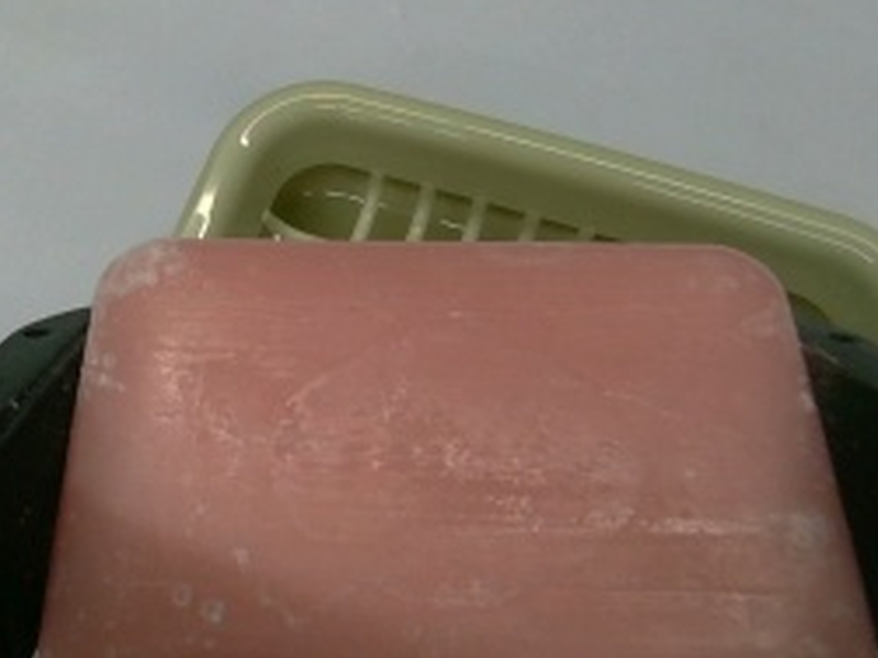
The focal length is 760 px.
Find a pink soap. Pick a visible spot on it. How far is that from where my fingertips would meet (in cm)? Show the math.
Where the fingertips would meet: pixel (422, 365), depth ≈ 11.2 cm
Pink soap: pixel (452, 512), depth ≈ 6.7 cm
Forward = object depth - fingertip depth = 6.7 - 11.2 = -4.5 cm
Right of the fingertips ≈ -0.1 cm
Down from the fingertips ≈ 1.0 cm
Total distance = √(forward² + right² + down²) = √((-4.5)² + (-0.1)² + 1.0²) = 4.6 cm
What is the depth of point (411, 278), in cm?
7.9
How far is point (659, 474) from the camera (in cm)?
6.9
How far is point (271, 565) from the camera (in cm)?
6.6
